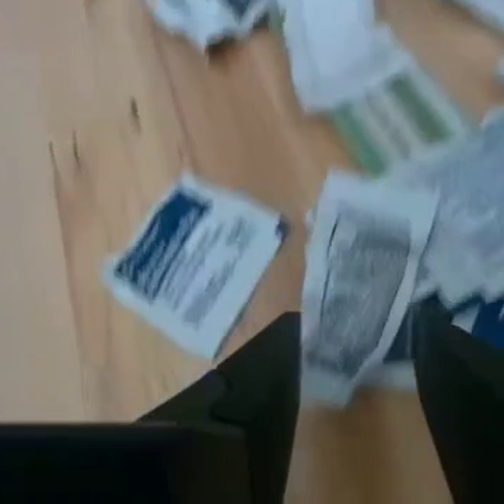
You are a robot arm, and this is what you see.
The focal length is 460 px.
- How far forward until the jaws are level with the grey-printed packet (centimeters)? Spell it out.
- two centimetres
